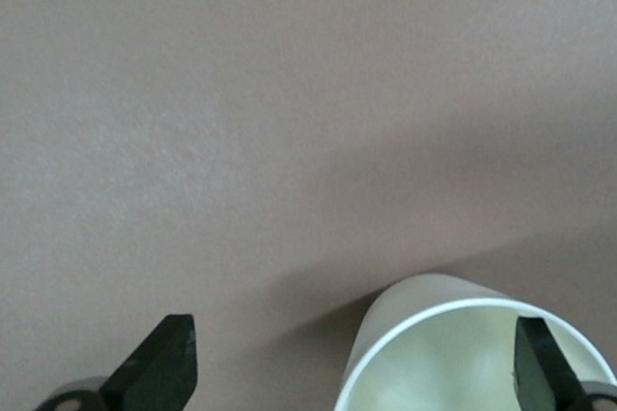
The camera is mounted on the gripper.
how far is the hand from the cup seen at (420, 400) at the finger tips
Use a full sentence.
Distance from the claw tips to the cup seen at (420, 400) is estimated at 6.5 centimeters.
